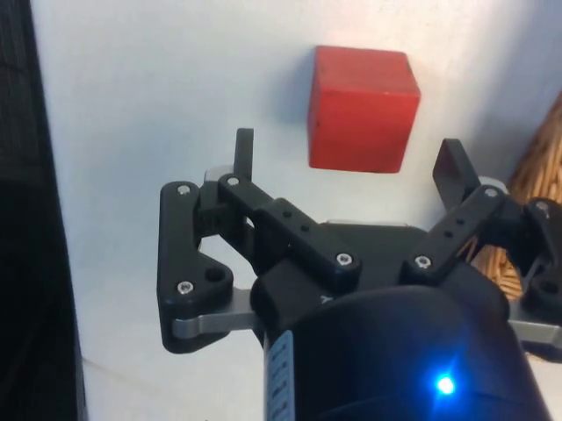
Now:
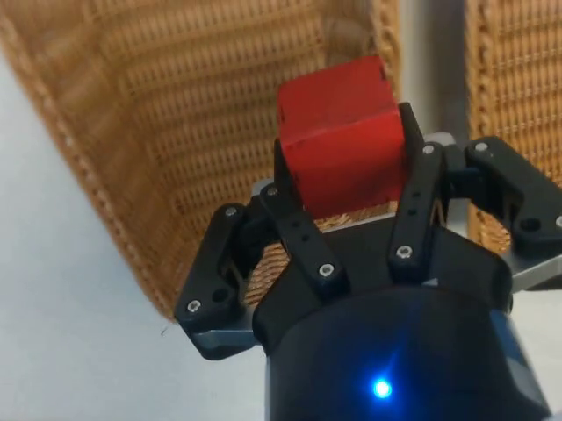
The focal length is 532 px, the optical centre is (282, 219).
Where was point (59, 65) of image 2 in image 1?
out of view
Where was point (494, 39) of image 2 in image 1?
out of view
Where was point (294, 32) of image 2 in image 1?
out of view
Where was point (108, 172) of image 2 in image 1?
out of view
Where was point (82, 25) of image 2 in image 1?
out of view
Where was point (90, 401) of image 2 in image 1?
[206, 366]
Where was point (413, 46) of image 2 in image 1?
out of view
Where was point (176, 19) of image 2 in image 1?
out of view
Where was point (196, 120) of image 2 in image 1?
out of view
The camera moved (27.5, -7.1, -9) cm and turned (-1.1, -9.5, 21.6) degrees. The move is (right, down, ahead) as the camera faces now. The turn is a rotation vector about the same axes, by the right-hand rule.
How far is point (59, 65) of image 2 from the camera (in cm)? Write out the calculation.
In image 1: out of view, so can't triangulate
Depth by eye ≈ 29.7 cm
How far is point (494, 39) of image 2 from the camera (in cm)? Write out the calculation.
In image 1: out of view, so can't triangulate
Depth by eye ≈ 28.9 cm
